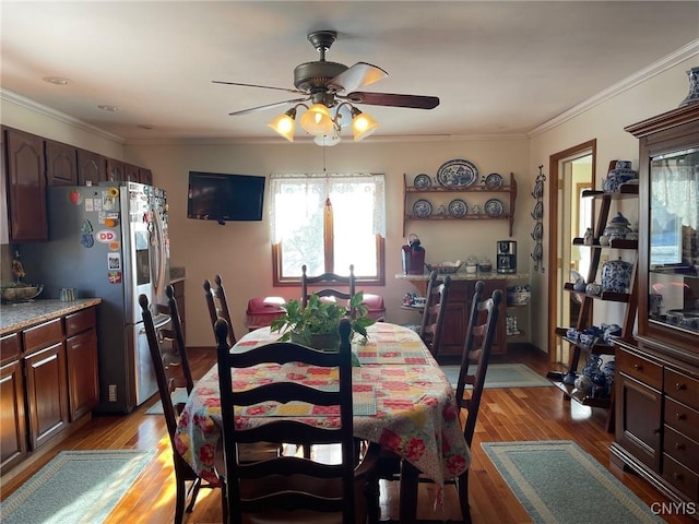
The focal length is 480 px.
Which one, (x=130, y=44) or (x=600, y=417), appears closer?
(x=130, y=44)

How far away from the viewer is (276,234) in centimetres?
535

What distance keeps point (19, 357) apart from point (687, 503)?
3.54 m

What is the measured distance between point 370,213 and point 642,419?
11.2ft

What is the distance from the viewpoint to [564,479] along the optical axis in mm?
2637

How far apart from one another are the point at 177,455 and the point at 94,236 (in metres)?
2.15

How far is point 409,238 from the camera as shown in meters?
5.30

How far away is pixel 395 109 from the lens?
4.12 meters

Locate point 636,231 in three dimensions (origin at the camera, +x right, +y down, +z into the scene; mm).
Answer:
(1955, -205, 3256)

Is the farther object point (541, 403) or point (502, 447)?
point (541, 403)

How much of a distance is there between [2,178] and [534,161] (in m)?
4.83

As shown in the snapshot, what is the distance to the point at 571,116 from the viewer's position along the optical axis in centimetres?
430

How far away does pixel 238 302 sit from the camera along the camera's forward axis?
18.0 feet

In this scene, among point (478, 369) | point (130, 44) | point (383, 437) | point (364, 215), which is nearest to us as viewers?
point (383, 437)

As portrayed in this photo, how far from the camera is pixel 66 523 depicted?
230cm

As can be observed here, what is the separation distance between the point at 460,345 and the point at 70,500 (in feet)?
11.8

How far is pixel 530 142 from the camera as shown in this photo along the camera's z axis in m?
5.33

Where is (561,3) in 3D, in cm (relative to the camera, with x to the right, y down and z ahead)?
(97, -118, 218)

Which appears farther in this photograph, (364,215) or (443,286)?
(364,215)

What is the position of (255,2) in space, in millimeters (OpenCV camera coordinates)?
(-424, -1165, 2145)

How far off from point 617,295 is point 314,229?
318 centimetres

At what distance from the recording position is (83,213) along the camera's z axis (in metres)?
3.54

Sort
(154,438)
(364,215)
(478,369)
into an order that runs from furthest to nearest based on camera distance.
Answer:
(364,215), (154,438), (478,369)
